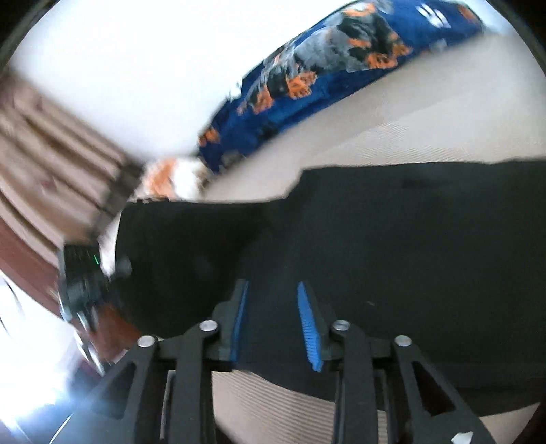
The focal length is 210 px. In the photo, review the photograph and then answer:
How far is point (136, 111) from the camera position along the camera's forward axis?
27.01 inches

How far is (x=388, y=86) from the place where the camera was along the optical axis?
253mm

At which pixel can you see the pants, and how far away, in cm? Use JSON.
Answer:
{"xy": [410, 256], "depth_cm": 12.6}

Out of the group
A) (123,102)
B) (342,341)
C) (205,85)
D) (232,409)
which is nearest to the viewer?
(342,341)

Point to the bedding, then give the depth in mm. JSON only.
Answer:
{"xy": [427, 137], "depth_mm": 162}

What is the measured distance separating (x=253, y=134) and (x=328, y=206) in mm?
367

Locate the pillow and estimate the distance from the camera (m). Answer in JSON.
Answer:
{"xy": [324, 79], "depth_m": 0.323}

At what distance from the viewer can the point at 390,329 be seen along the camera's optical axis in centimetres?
11.0

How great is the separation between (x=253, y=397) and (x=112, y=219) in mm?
1116

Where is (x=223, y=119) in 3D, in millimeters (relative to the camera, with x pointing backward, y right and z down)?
(-583, -149, -351)

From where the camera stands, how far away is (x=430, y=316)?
9.5cm

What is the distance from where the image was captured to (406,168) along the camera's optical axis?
161 mm

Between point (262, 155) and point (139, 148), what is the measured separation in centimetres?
84.6

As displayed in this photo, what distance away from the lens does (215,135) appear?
603 mm

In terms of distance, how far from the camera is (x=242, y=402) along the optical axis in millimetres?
161

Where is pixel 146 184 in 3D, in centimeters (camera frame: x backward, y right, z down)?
(-80.2, -55.6, -21.0)

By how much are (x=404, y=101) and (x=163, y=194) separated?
2.648ft

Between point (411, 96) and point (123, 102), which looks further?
point (123, 102)

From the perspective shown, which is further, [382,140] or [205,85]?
[205,85]

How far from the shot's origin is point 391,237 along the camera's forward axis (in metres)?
0.144
